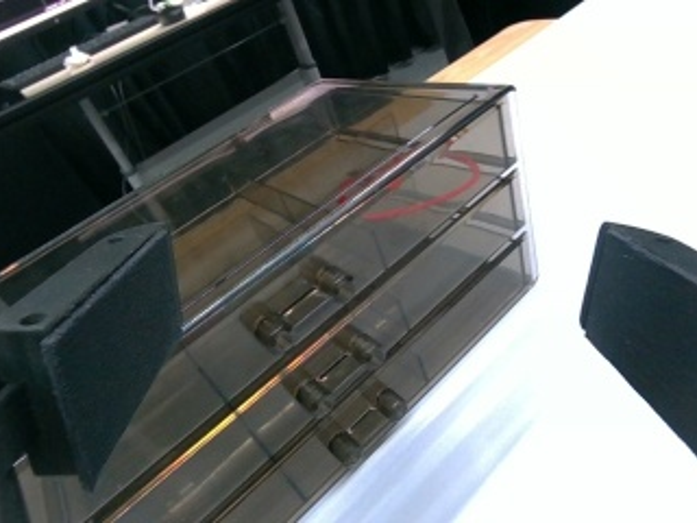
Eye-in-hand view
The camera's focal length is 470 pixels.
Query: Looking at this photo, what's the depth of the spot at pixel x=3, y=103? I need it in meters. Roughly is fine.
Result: approximately 1.27m
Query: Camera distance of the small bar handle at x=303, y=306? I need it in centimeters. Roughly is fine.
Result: approximately 15cm
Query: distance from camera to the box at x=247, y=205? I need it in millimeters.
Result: approximately 259mm
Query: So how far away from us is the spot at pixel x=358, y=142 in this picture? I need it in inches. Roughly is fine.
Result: approximately 11in
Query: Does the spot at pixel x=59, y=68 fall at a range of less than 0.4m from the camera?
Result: no
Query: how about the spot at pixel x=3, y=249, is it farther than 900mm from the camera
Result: yes
